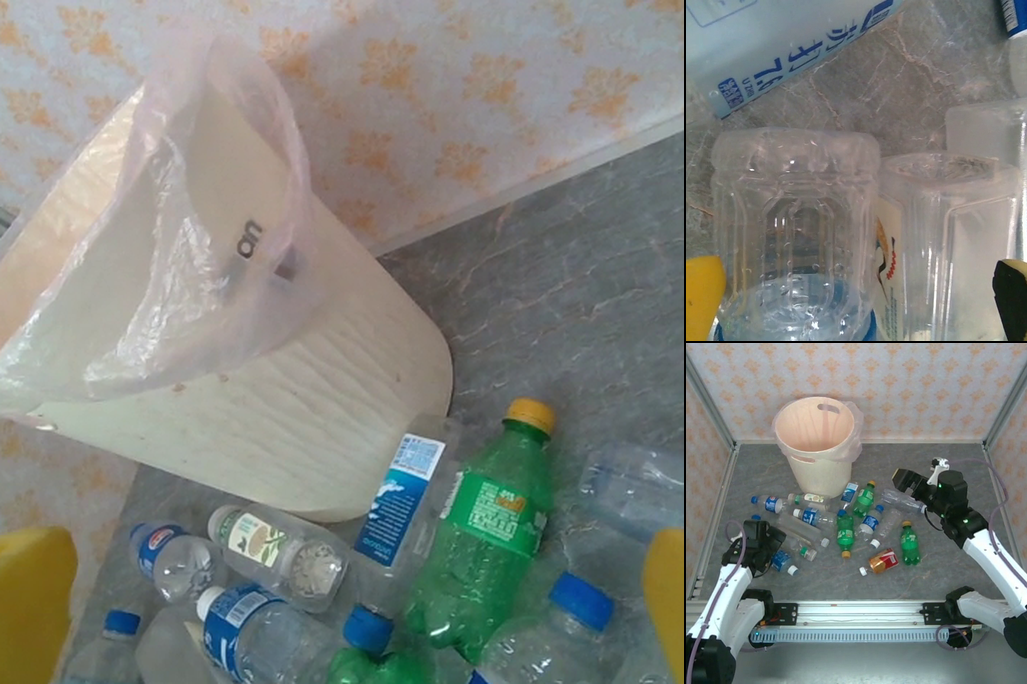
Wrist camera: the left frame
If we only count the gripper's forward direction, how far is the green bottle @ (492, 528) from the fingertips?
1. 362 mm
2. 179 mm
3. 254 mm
2. 179 mm
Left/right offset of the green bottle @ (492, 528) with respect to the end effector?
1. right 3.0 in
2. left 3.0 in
1. right 3.0 in
